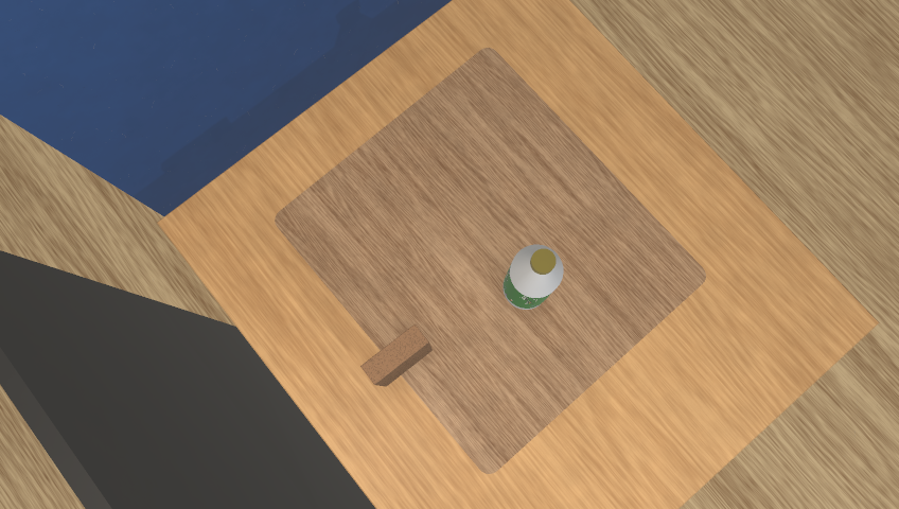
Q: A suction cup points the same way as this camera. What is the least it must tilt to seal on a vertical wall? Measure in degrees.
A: 78
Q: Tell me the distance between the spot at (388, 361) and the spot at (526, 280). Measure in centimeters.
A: 20.0
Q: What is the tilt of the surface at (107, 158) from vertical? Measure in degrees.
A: 0
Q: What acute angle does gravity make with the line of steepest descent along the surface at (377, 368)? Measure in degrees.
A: 90
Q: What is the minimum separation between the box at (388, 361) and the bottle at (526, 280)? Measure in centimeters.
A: 13.4
